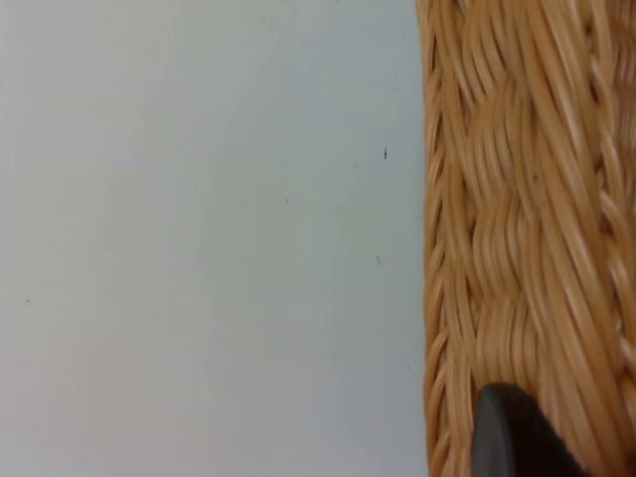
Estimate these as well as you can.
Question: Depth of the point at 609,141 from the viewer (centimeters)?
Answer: It's about 11.2 cm away.

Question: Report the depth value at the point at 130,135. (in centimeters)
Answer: 26.3 cm.

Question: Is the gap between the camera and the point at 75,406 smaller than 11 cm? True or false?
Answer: false

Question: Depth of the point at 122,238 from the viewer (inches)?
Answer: That's 10.0 in.

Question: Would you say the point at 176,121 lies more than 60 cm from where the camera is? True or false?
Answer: false

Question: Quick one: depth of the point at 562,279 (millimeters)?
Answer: It's roughly 108 mm from the lens.

